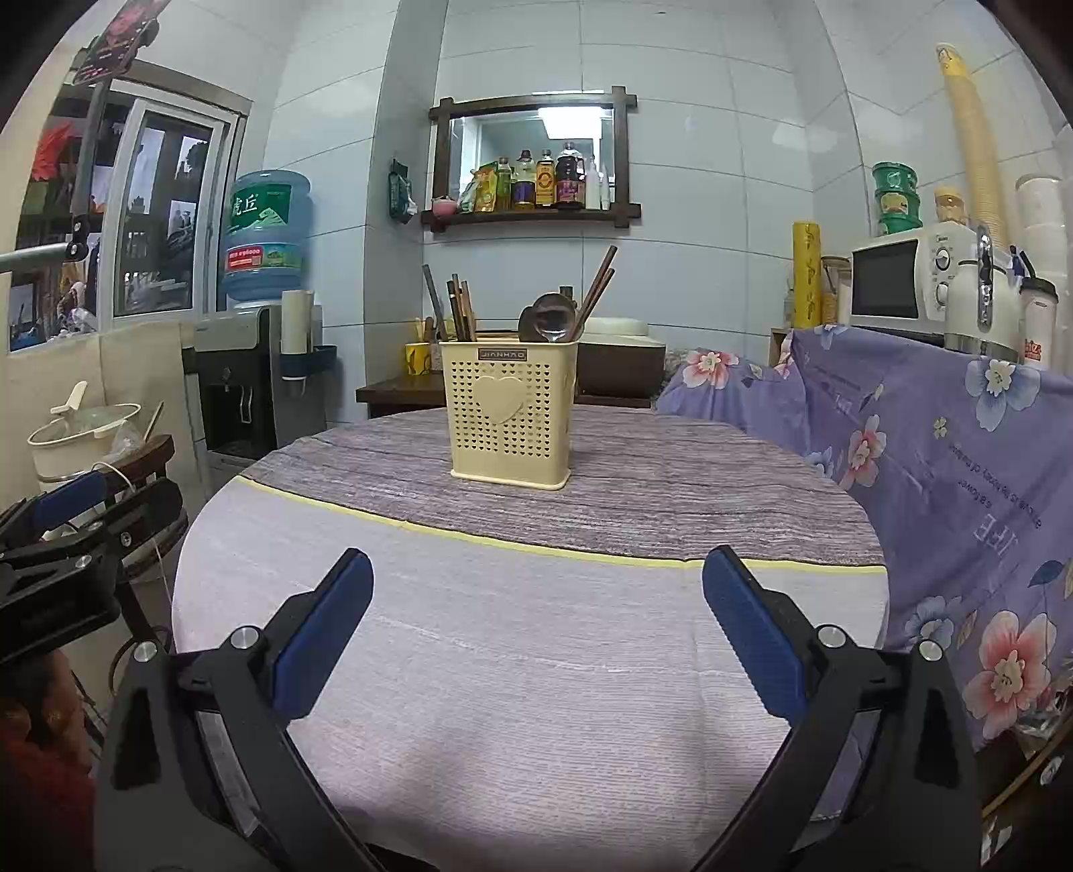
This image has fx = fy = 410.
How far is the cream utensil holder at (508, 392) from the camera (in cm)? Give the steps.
Physical size ≈ 13.4 cm
Edge pixels: (448, 412), (569, 416)
Size in the image = sqrt((569 - 448)^2 + (416 - 412)^2) = 121 px
Distance from the camera = focal length * physical size / size in the image = 410 * 13.4 / 121 = 45.4 cm
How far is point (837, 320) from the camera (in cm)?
97.0
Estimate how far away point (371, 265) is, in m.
1.098
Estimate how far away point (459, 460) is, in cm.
46.8
